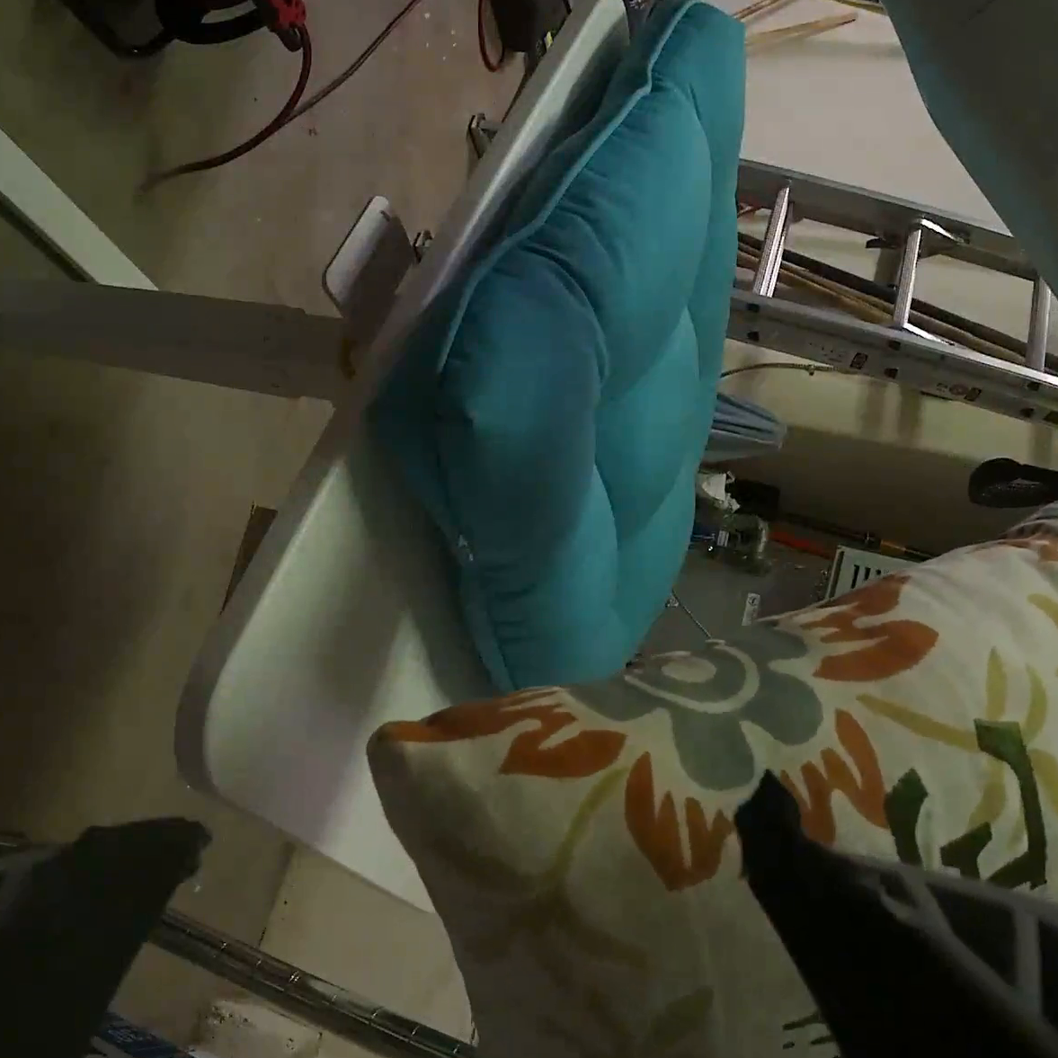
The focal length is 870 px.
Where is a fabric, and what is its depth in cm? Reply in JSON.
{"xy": [546, 405], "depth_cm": 44.8}
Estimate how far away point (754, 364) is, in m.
2.15
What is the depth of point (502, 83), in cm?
213.6
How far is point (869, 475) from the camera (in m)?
2.11
